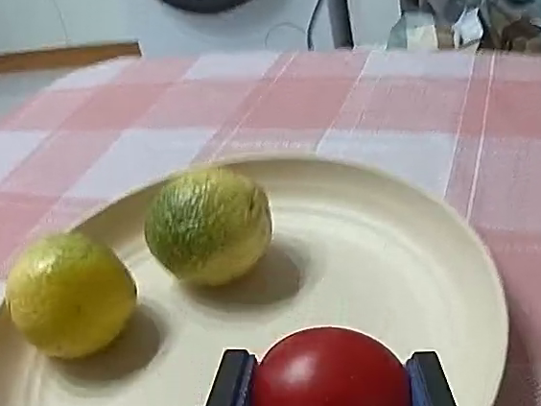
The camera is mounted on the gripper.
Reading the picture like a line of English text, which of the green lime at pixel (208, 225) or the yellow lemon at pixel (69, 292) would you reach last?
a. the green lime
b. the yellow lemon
a
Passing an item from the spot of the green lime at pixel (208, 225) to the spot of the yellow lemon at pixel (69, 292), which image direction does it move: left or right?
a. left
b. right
a
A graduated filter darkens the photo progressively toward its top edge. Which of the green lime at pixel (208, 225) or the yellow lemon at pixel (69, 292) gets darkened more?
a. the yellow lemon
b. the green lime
b
